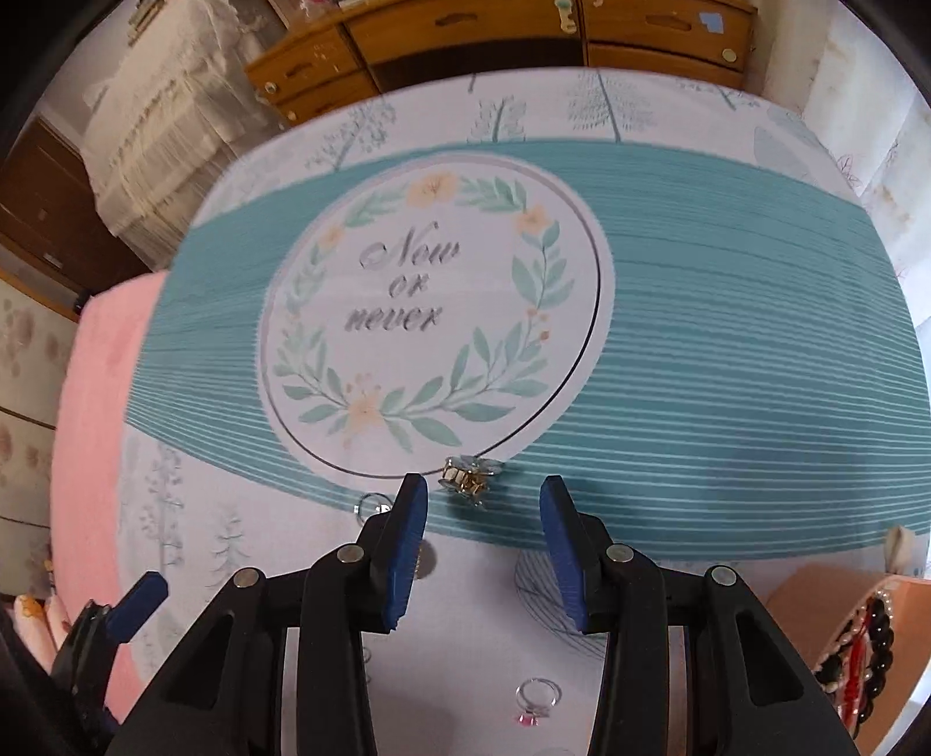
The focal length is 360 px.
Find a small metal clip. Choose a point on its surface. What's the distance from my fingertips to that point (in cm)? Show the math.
Where the fingertips would meet: at (483, 497), depth ~ 12.9 cm
Small metal clip: at (464, 473), depth ~ 13.5 cm
Ahead = object depth - fingertip depth = 13.5 - 12.9 = 0.6 cm
Right of the fingertips ~ -0.8 cm
Down from the fingertips ~ -0.8 cm
Total distance = sqrt(ahead**2 + right**2 + down**2) = sqrt(0.6**2 + (-0.8)**2 + (-0.8)**2) = 1.3 cm
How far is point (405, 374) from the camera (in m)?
0.16
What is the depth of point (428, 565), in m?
0.13
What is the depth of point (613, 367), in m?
0.14
